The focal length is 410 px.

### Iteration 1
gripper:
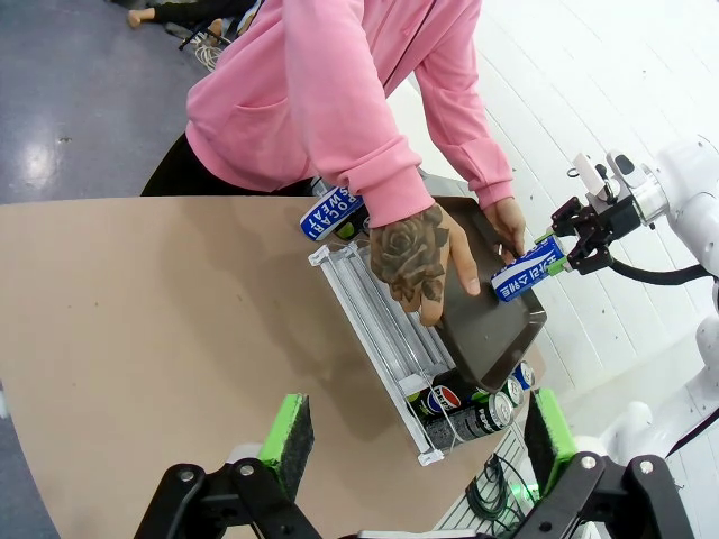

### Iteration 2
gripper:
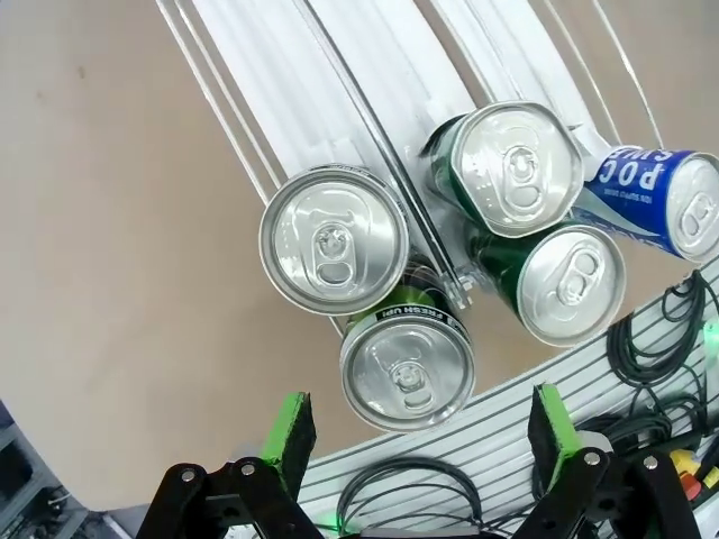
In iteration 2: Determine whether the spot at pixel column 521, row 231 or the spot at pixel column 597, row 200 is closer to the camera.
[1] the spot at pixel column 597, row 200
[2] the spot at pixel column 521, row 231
2

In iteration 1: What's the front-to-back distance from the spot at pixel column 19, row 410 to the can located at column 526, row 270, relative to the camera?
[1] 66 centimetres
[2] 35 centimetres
2

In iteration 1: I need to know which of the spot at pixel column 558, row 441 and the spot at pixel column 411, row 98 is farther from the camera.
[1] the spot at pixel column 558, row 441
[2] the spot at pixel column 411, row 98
2

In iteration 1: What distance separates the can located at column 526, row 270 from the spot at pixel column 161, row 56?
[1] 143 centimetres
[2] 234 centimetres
2

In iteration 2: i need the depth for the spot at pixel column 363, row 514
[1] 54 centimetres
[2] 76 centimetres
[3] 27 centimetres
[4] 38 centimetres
1

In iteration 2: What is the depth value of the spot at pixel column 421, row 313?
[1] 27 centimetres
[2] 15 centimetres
2

